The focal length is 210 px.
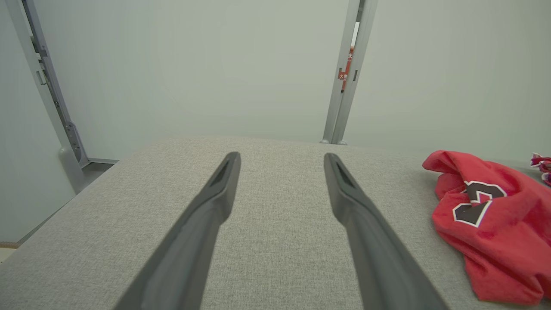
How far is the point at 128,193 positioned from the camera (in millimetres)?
298

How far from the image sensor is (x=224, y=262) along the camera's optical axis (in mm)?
213

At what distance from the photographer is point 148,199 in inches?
11.25

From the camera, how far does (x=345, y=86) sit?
708 millimetres

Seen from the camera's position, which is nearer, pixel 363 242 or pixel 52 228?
pixel 363 242

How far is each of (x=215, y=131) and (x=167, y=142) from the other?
34.5 centimetres

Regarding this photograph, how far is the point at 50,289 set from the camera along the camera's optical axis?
18.1 cm

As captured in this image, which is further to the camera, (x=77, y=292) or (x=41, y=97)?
(x=41, y=97)

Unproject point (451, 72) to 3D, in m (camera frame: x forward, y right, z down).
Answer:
(0.673, 0.586, -0.247)

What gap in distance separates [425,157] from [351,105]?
1.100ft

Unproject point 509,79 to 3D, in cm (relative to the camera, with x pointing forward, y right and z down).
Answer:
(67.7, 80.7, -23.5)

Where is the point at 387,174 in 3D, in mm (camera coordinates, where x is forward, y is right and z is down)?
(371, 200, 47)

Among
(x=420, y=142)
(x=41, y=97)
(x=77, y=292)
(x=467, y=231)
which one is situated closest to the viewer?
(x=77, y=292)

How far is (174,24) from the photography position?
627 millimetres

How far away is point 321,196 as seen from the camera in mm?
305

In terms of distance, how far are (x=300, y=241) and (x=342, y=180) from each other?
0.178 m

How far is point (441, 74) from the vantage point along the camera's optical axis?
677mm

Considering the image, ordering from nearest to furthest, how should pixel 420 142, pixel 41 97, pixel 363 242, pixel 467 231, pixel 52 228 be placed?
pixel 363 242 → pixel 467 231 → pixel 52 228 → pixel 41 97 → pixel 420 142

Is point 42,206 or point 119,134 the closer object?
point 42,206

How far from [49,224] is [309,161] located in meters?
0.385

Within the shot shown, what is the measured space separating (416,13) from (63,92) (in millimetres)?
1199

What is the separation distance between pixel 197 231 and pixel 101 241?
248 mm

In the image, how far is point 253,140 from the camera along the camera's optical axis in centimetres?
46.5
